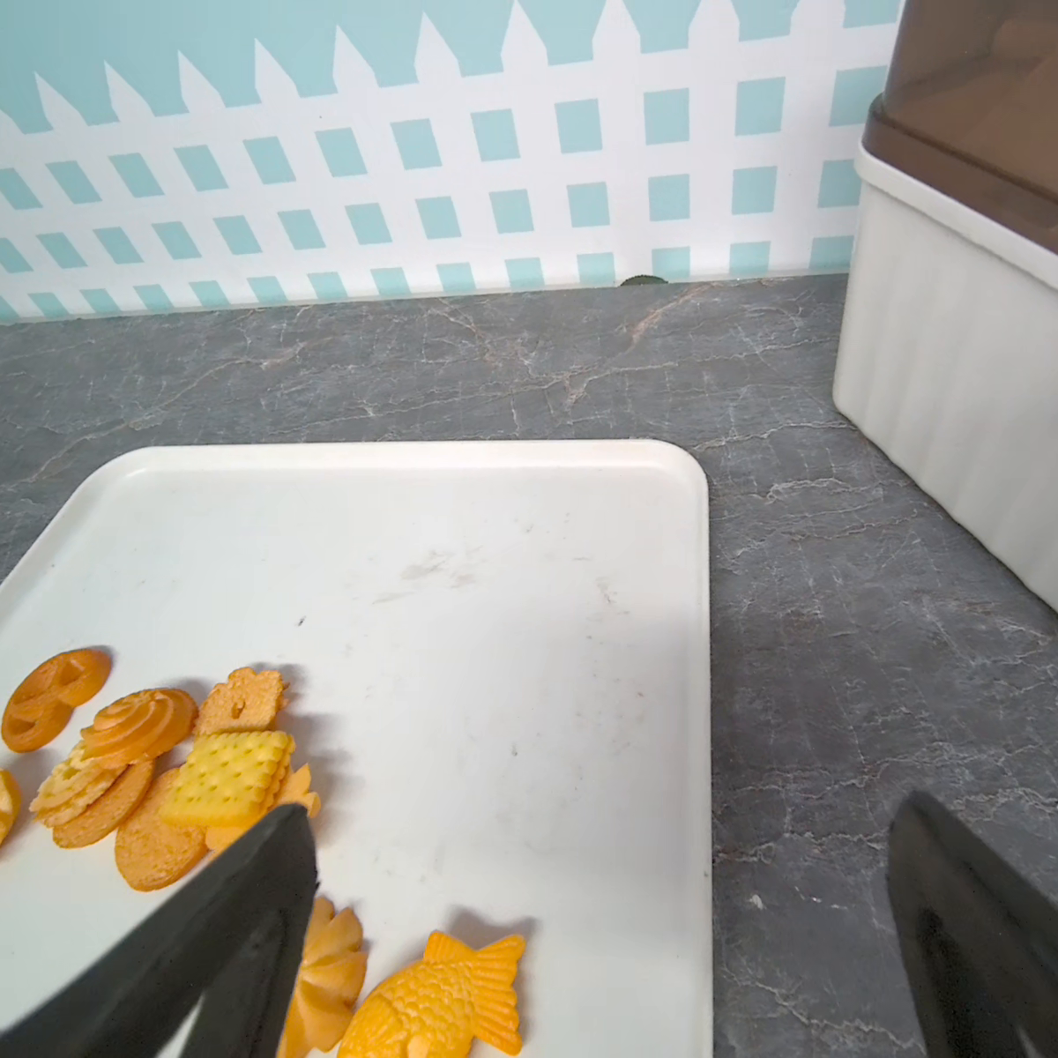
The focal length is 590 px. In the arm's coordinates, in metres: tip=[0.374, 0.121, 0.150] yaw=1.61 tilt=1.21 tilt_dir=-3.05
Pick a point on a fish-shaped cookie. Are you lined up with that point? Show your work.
Fish-shaped cookie: at (437, 997)
Going straight down, the gripper lands at: (652, 975)
Error right in the image ≈ -0.067 m
Error up in the image ≈ -0.006 m
Image right, in the arm's axes = (cos(yaw), sin(yaw)) = (cos(1.61), sin(1.61)) = (-0.039, 0.999)
Image up, in the arm's axes = (-sin(yaw), cos(yaw)) = (-0.999, -0.039)
Move = error right * image right + error up * image up = -0.067 * (-0.039, 0.999) + (-0.006) * (-0.999, -0.039) = (0.009, -0.067) m
Goal = tip + move = (0.374, 0.121) + (0.009, -0.067) = (0.383, 0.054) m
Length of the move = sqrt(0.009^2 + (-0.067)^2) = 0.068 m
Lined up (within 0.02 m)? 0.068 >= 0.02, so no
